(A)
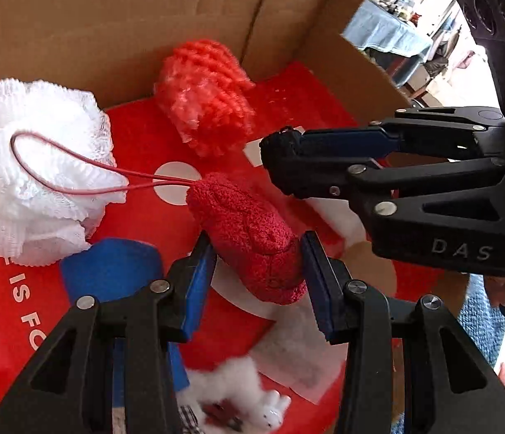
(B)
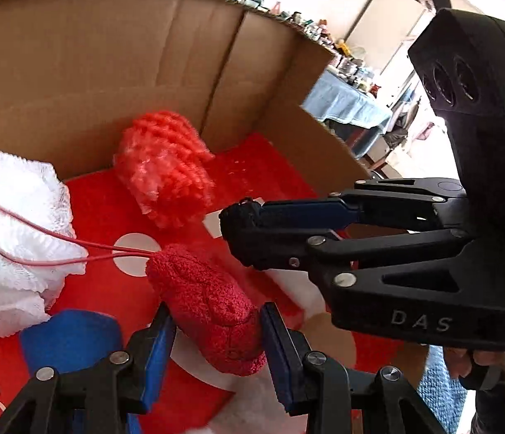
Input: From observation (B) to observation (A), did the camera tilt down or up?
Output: down
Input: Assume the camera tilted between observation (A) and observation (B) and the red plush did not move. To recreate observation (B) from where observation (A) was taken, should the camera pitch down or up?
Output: up
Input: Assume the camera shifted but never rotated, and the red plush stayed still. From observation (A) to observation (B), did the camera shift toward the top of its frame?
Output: yes
